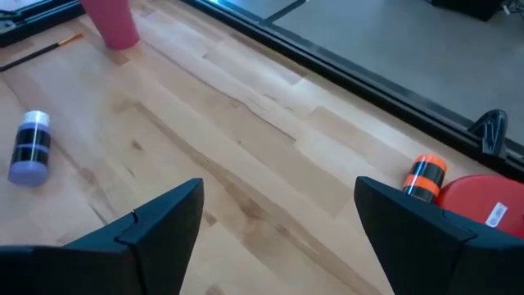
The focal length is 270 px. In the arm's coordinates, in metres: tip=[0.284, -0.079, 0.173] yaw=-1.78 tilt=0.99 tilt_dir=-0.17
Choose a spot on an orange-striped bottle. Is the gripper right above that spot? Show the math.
Orange-striped bottle: at (424, 177)
Spot straight below the gripper: (282, 276)
Gap right in the picture ≈ 0.159 m
Gap up in the picture ≈ 0.093 m
Picture right, in the arm's axes = (cos(yaw), sin(yaw)) = (cos(-1.78), sin(-1.78)) = (-0.208, -0.978)
Picture up, in the arm's axes = (-sin(yaw), cos(yaw)) = (0.978, -0.208)
Move = gap right × picture right + gap up × picture up = 0.159 × (-0.208, -0.978) + 0.093 × (0.978, -0.208) = (0.058, -0.175) m
Goal = tip + move = (0.284, -0.079) + (0.058, -0.175) = (0.342, -0.254) m
Length of the move = √(0.058² + (-0.175)²) = 0.184 m
Lined up (within 0.02 m)? 0.184 ≥ 0.02, so no
